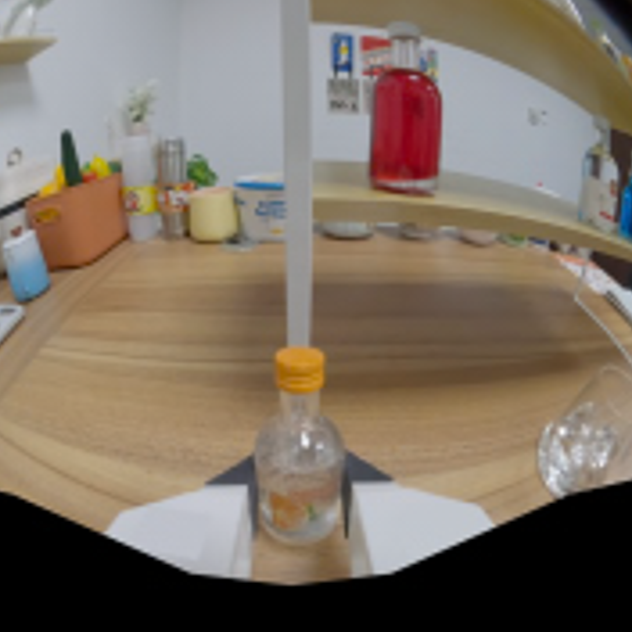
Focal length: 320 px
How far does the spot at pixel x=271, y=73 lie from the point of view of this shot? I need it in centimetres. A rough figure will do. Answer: 144 centimetres.
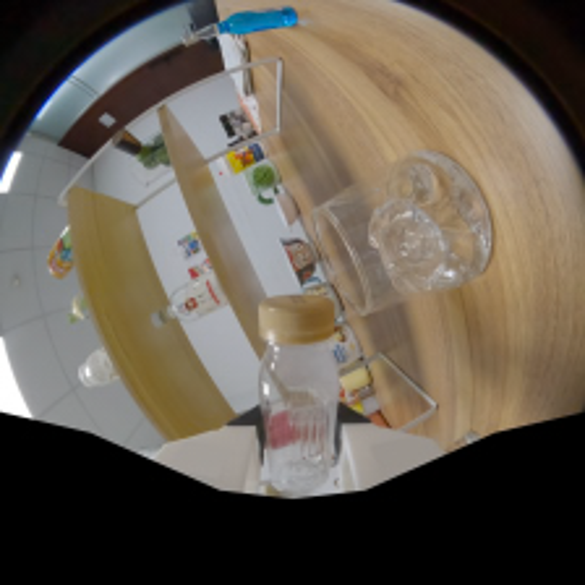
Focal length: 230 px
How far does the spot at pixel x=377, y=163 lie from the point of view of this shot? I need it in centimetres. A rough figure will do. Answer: 15 centimetres.
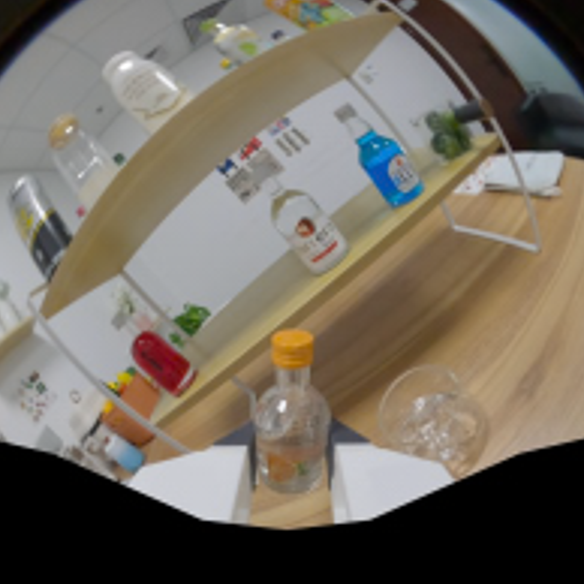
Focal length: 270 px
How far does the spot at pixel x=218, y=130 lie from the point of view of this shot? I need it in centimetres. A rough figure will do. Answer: 21 centimetres.
